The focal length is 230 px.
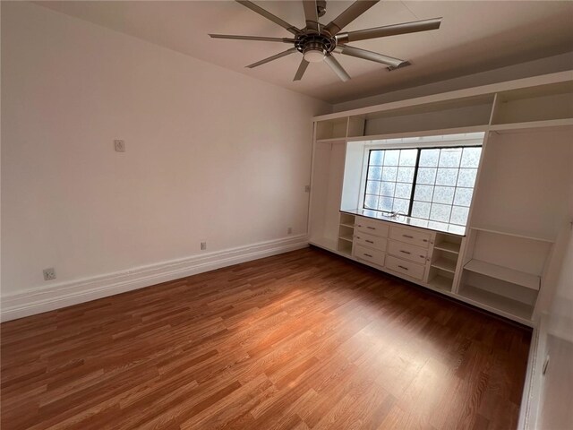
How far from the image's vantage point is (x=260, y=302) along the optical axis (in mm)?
2486

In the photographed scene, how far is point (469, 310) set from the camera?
2.50 meters

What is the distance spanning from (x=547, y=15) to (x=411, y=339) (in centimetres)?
269

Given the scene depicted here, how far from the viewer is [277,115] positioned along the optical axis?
3.49 m

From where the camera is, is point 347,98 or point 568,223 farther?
point 347,98

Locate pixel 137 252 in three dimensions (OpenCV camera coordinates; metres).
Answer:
(-1.72, 0.43, 2.63)

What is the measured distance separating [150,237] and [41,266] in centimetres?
91

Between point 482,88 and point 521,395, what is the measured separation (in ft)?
8.49

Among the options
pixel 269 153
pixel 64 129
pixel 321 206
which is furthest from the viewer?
pixel 321 206

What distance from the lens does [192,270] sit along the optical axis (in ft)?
9.96

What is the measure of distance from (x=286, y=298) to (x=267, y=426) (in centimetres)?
131

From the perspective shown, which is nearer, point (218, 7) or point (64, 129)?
point (218, 7)

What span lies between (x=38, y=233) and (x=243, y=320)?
2045mm

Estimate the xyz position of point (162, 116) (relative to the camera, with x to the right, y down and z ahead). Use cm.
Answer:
(-138, -109, 254)

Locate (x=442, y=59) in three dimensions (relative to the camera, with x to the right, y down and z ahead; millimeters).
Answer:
(1609, -1600, 2348)

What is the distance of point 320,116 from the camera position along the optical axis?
381 centimetres

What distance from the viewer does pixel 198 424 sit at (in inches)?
50.8

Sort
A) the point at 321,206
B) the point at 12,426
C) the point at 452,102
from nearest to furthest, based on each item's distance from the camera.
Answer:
the point at 12,426 < the point at 452,102 < the point at 321,206

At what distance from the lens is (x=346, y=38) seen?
1529 millimetres

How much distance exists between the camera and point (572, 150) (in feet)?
6.80

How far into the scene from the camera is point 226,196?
3223 mm

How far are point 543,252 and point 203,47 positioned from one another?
159 inches

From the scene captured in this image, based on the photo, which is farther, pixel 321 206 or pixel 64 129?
pixel 321 206
